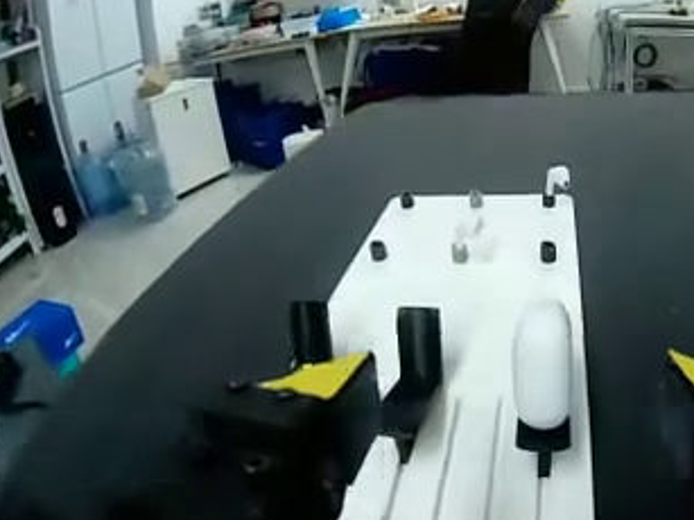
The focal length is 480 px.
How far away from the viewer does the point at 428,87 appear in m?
2.270

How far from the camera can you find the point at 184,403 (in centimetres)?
27.5

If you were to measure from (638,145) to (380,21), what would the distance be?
2.539m

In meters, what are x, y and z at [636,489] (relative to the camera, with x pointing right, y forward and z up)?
(0.108, 0.157, -0.103)

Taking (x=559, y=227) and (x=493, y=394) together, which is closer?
(x=493, y=394)

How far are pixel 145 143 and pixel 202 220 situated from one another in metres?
0.659

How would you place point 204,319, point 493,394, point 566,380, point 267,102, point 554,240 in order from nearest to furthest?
point 566,380, point 493,394, point 554,240, point 204,319, point 267,102

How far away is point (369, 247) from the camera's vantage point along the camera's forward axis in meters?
0.341

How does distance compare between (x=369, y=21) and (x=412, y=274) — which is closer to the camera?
(x=412, y=274)

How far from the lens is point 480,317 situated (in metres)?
0.269

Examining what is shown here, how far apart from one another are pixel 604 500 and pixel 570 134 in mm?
455

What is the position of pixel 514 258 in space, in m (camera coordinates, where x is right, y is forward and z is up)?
(0.113, 0.310, 0.000)

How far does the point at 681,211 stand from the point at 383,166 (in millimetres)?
318

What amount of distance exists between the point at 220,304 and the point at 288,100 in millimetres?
3236

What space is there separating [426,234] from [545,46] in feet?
8.663

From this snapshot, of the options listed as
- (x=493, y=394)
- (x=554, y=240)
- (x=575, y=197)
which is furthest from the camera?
(x=575, y=197)

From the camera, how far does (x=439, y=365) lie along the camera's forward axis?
223 mm

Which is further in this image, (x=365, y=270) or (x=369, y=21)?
(x=369, y=21)

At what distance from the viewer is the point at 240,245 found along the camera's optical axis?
433 millimetres

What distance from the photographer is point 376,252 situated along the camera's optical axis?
1.110 feet

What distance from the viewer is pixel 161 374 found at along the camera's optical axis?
0.301 metres

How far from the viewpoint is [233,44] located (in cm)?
301.1

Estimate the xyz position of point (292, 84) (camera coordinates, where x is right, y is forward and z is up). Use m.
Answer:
(-0.451, 3.323, 1.227)
